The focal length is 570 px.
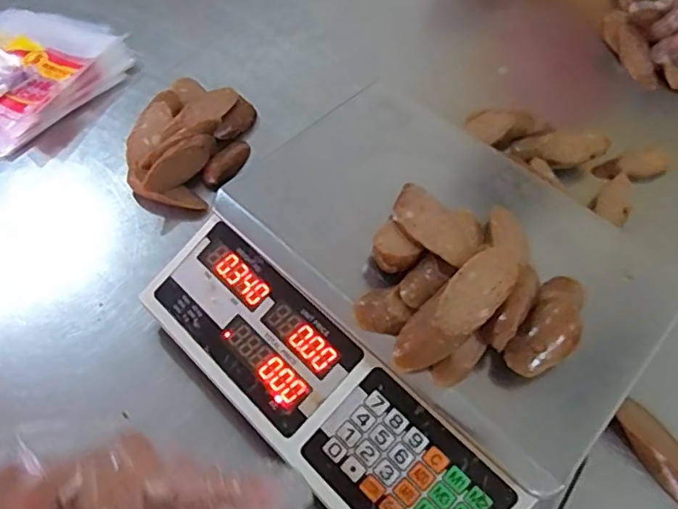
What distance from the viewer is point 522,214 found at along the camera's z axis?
0.570 m

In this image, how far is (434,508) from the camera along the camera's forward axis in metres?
0.412

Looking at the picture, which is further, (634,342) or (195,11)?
(195,11)

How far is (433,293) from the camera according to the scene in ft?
1.362

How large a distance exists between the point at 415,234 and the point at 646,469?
282 millimetres

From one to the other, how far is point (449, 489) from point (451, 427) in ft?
0.133

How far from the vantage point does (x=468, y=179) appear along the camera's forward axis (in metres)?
0.570

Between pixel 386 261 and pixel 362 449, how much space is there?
13.8 centimetres

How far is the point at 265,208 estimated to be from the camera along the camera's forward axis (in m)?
0.479

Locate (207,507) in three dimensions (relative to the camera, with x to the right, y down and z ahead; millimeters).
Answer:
(-65, 124, 276)

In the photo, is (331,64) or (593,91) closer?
(331,64)

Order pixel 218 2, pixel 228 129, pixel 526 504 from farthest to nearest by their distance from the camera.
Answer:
pixel 218 2
pixel 228 129
pixel 526 504

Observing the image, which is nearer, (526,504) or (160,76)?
(526,504)

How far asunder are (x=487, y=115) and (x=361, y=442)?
437 millimetres

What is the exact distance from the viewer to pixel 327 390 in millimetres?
439

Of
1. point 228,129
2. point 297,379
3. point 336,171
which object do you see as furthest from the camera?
point 228,129

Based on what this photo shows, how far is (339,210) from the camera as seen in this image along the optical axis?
1.641ft

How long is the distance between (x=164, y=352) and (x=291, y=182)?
7.53 inches

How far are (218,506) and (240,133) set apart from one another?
46.2 cm

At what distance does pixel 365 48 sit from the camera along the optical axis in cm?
87.4

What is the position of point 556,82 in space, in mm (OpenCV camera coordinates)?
(297, -241, 838)

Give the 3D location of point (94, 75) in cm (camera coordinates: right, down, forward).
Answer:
(-29.8, -21.8, 64.9)

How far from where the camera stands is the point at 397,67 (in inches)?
34.68
